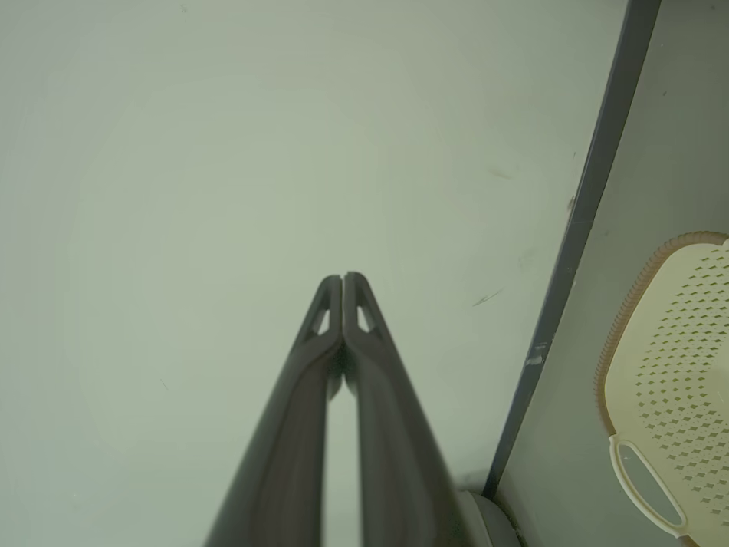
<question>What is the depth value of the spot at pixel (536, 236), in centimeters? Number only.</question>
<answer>67</answer>
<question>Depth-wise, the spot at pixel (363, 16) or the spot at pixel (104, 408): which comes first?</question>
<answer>spot at pixel (363, 16)</answer>
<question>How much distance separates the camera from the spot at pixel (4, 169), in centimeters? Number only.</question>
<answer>42</answer>
